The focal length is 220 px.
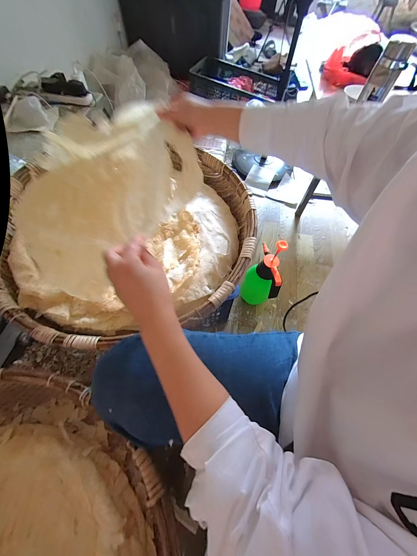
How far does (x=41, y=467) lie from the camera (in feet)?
1.302

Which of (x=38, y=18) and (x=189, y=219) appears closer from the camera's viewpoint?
(x=189, y=219)

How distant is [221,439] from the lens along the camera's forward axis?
213 millimetres

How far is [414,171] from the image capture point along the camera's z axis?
0.183m

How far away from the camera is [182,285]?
51.5cm

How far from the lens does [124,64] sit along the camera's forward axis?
1268 millimetres

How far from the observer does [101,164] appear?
1.495 ft

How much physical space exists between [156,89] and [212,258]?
1.345 metres

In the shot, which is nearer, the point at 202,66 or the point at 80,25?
the point at 80,25

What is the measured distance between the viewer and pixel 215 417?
22.6cm

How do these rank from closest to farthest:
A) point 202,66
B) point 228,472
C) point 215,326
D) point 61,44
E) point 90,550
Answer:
point 228,472 < point 90,550 < point 215,326 < point 61,44 < point 202,66

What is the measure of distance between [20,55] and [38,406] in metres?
1.756

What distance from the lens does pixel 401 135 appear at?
218 millimetres

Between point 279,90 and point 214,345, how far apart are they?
77.74 inches

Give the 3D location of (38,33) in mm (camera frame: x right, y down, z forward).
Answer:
(-858, -1235, 1095)

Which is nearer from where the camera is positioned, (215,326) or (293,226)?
(215,326)

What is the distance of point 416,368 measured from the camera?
165 mm

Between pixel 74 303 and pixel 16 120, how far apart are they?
738 millimetres

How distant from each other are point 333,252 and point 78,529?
4.087 ft

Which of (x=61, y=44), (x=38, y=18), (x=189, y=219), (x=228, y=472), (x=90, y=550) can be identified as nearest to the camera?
(x=228, y=472)

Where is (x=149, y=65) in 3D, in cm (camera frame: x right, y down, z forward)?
(-35.6, -127.1, 129.5)

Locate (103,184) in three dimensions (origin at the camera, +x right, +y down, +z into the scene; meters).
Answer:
(-0.209, -0.186, 0.433)

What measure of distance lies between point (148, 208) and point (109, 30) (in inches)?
61.45
